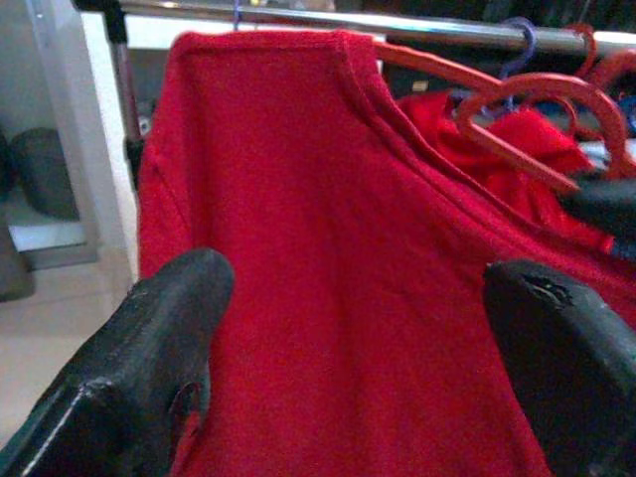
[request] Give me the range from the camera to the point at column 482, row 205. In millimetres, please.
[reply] 218
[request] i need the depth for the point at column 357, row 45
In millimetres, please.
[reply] 230
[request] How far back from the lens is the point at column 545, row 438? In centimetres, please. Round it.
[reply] 8
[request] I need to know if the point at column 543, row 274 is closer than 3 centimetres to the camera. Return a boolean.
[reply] False
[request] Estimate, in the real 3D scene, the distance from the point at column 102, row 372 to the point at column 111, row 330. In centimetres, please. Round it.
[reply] 1
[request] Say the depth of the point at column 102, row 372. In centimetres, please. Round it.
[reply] 6
